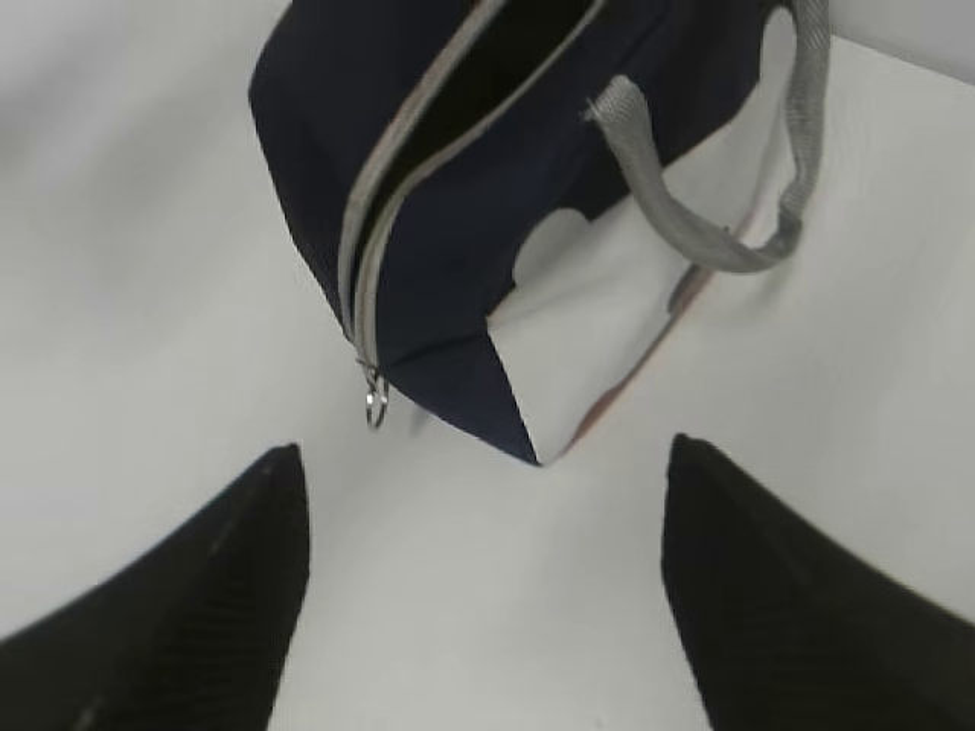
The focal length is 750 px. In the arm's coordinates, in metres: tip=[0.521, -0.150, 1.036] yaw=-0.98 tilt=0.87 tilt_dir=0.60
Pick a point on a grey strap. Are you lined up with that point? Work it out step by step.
Grey strap: at (620, 113)
Going straight down, the gripper lands at: (479, 625)
Offset right in the image ≈ 0.040 m
Offset up in the image ≈ 0.113 m
Image right, in the arm's axes = (cos(yaw), sin(yaw)) = (cos(-0.98), sin(-0.98)) = (0.557, -0.830)
Image up, in the arm's axes = (-sin(yaw), cos(yaw)) = (0.830, 0.557)
Move = offset right × image right + offset up × image up = 0.040 × (0.557, -0.830) + 0.113 × (0.830, 0.557) = (0.116, 0.030) m
New position = tip + move = (0.521, -0.150) + (0.116, 0.030) = (0.637, -0.120) m
Length of the move = √(0.116² + 0.030²) = 0.120 m
Lined up (within 0.02 m)? 0.120 ≥ 0.02, so no
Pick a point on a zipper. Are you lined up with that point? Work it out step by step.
Zipper: at (360, 328)
Going straight down, the gripper lands at: (479, 625)
Offset right in the image ≈ -0.047 m
Offset up in the image ≈ 0.104 m
Image right, in the arm's axes = (cos(yaw), sin(yaw)) = (cos(-0.98), sin(-0.98)) = (0.557, -0.830)
Image up, in the arm's axes = (-sin(yaw), cos(yaw)) = (0.830, 0.557)
Move = offset right × image right + offset up × image up = -0.047 × (0.557, -0.830) + 0.104 × (0.830, 0.557) = (0.060, 0.097) m
New position = tip + move = (0.521, -0.150) + (0.060, 0.097) = (0.581, -0.053) m
Length of the move = √(0.060² + 0.097²) = 0.114 m
Lined up (within 0.02 m)? 0.114 ≥ 0.02, so no
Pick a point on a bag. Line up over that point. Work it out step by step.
Bag: at (468, 166)
Going straight down, the gripper lands at: (479, 625)
Offset right in the image ≈ -0.002 m
Offset up in the image ≈ 0.118 m
Image right, in the arm's axes = (cos(yaw), sin(yaw)) = (cos(-0.98), sin(-0.98)) = (0.557, -0.830)
Image up, in the arm's axes = (-sin(yaw), cos(yaw)) = (0.830, 0.557)
Move = offset right × image right + offset up × image up = -0.002 × (0.557, -0.830) + 0.118 × (0.830, 0.557) = (0.097, 0.067) m
New position = tip + move = (0.521, -0.150) + (0.097, 0.067) = (0.618, -0.083) m
Length of the move = √(0.097² + 0.067²) = 0.118 m
Lined up before moving (within 0.02 m)? 0.118 ≥ 0.02, so no
